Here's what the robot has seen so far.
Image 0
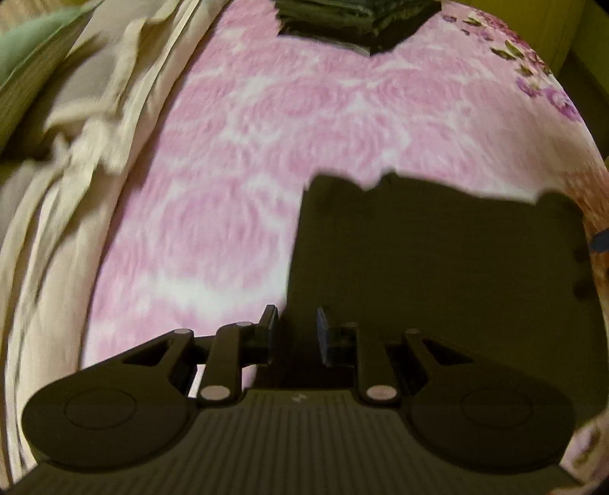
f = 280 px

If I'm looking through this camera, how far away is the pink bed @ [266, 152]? Approximately 320 mm
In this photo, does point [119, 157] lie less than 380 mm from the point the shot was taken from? Yes
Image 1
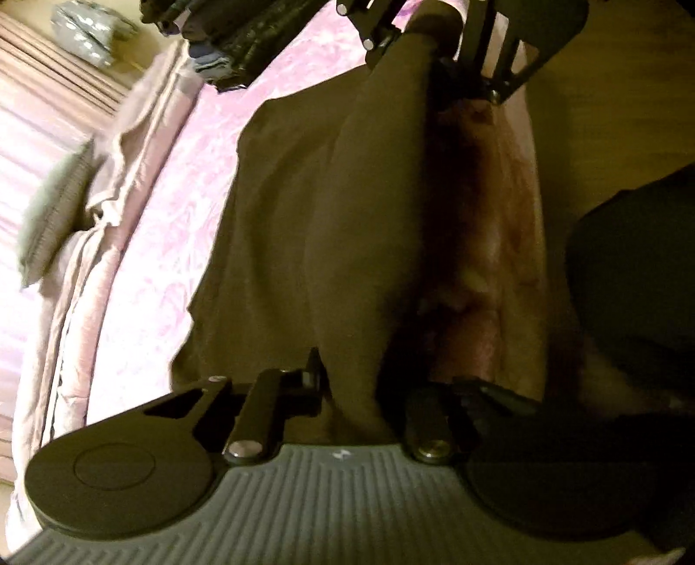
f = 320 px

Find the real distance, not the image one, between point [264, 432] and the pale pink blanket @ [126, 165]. Approximately 892 mm
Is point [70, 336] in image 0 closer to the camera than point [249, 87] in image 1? Yes
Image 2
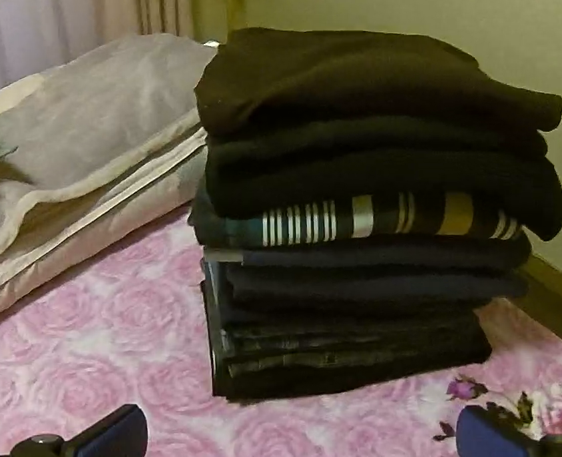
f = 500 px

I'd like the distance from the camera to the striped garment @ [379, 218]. Approximately 434 mm
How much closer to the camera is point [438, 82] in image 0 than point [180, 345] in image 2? 312 mm
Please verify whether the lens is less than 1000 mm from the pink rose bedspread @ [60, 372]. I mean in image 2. Yes
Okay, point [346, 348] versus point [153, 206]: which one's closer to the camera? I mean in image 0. Point [346, 348]
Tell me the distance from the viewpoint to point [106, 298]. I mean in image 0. Approximately 261 mm
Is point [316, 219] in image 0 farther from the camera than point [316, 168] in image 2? No
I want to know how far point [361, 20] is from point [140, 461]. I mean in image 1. Approximately 250 mm
